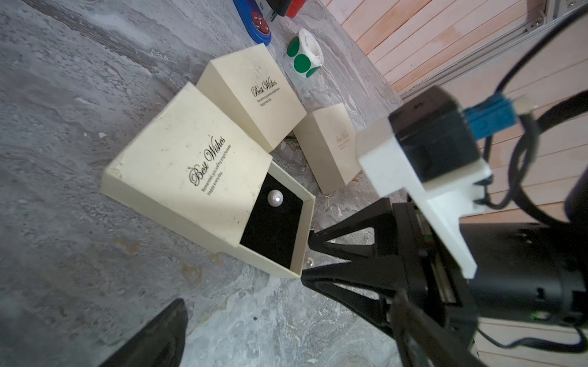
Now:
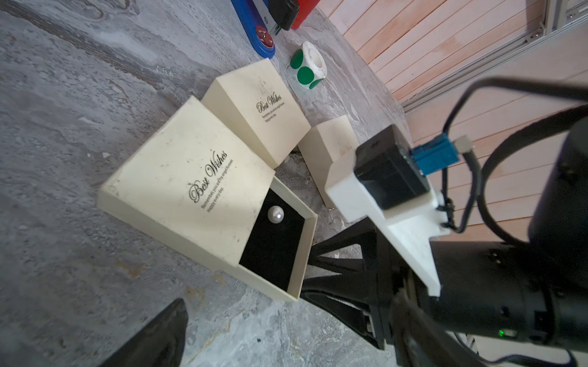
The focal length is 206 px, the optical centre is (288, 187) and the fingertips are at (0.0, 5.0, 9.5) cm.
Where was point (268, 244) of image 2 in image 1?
[268, 226]
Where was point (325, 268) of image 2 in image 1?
[333, 255]
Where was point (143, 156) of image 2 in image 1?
[143, 140]
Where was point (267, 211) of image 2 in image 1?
[267, 195]
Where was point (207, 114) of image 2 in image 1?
[205, 100]
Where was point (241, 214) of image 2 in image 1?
[240, 197]
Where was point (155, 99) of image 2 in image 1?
[150, 82]
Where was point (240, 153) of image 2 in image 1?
[238, 139]
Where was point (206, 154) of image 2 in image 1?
[204, 139]
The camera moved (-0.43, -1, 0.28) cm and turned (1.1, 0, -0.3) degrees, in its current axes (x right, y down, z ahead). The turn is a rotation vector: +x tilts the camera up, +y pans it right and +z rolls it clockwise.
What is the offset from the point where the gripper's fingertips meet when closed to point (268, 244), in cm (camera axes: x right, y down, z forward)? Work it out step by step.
Match in image 1: (268, 226)
Lens distortion: small
With the camera's turn undone = (268, 226) rotated by (-1.1, 0, 0.3) degrees = (268, 230)
Parallax in y = 230 − 244 = -14 px
Pixels from centre = 230 − 187 = 43 px
Depth = (focal length × move down − pixels from centre × move ahead) ÷ parallax = (206 × (-1) − 43 × 0.28) ÷ (-14) = (-206 − 12.04) ÷ (-14) = -218.04 ÷ (-14) = 15.6 cm
Right of the camera ≈ -1.5 cm
Down from the camera ≈ 4.1 cm
From the fingertips = (right, down, depth) − fingertips = (-1.5, 4.1, 15.6) − (0.0, 5.0, 9.5) = (-1.5, -0.9, 6.1) cm
If I closed now, would that point be between the fingertips? no
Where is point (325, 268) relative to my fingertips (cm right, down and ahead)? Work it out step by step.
Match in image 1: (333, 255)
Lens distortion: small
With the camera's turn undone = (333, 255) rotated by (-1.1, 0, 0.3) degrees = (333, 260)
Parallax in x = 333 − 325 = 8 px, too small to triangulate
Estimated depth ≈ 18.1 cm
Right of the camera ≈ 3.3 cm
Down from the camera ≈ 6.7 cm
From the fingertips = (right, down, depth) − fingertips = (3.3, 6.7, 18.1) − (0.0, 5.0, 9.5) = (3.3, 1.7, 8.6) cm
If I closed now, would that point be between the fingertips? no
